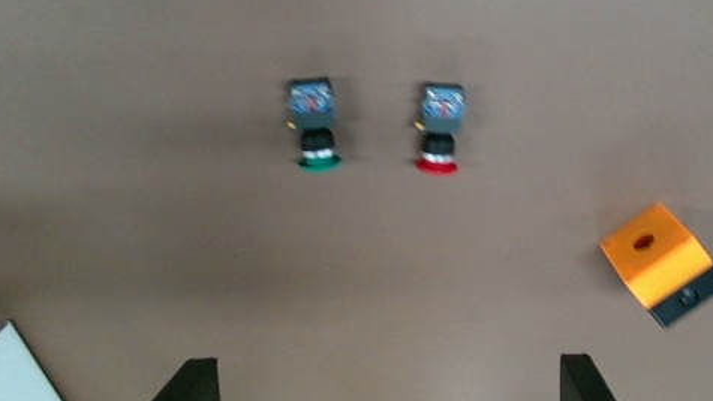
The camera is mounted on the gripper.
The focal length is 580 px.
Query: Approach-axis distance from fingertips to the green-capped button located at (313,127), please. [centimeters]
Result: The green-capped button located at (313,127) is 34.0 centimeters ahead.
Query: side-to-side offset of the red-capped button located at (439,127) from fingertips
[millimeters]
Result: It comes to 23 millimeters right.
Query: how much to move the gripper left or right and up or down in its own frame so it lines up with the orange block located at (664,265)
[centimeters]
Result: To center the orange block located at (664,265) on the tool axis, the gripper moves 21.7 centimeters right and 7.4 centimeters down.
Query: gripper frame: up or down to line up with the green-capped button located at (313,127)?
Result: In the gripper's own frame, the vertical direction toward the green-capped button located at (313,127) is up.
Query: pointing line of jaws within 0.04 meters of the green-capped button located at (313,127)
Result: No
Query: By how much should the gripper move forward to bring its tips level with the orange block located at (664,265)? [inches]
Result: It's 12.9 inches.
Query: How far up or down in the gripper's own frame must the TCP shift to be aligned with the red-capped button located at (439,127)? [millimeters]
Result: The TCP, moving up or down in the end effector's frame to center on the red-capped button located at (439,127), needs to go 44 millimeters up.
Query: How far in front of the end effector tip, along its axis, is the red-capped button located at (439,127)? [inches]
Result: Still 13.4 inches.
